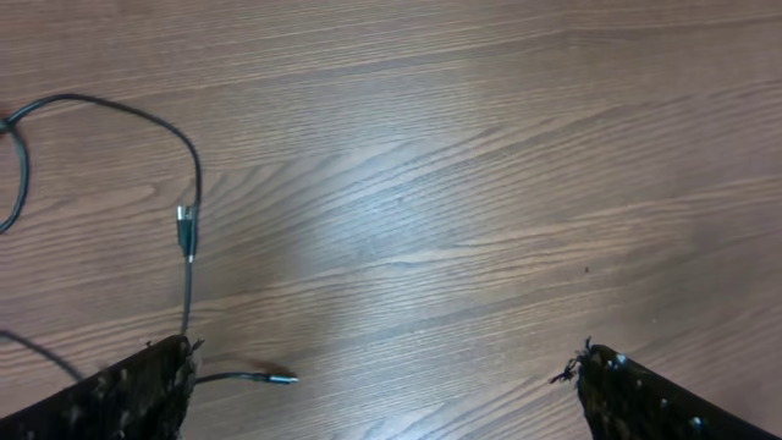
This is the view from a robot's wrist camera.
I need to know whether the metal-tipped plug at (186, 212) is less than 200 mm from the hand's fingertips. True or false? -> False
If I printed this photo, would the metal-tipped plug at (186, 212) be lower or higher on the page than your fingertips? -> Higher
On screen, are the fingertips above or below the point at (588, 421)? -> Above
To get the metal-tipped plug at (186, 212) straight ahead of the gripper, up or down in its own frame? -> Down
